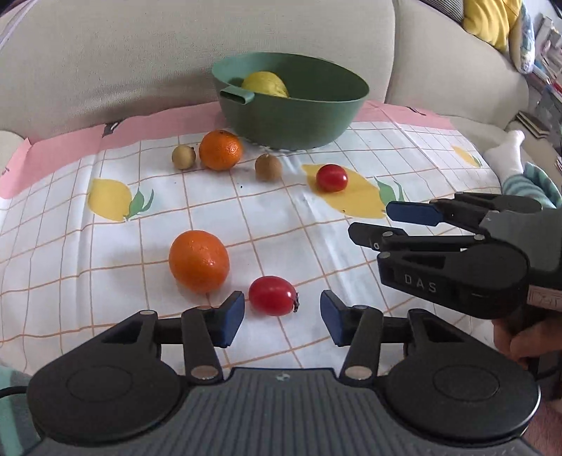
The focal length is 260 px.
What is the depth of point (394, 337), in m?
0.088
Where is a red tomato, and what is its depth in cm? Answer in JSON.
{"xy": [272, 295], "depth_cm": 17.9}
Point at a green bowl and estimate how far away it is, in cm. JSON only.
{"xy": [326, 94], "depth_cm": 34.8}
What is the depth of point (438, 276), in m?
0.108
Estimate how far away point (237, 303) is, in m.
0.123
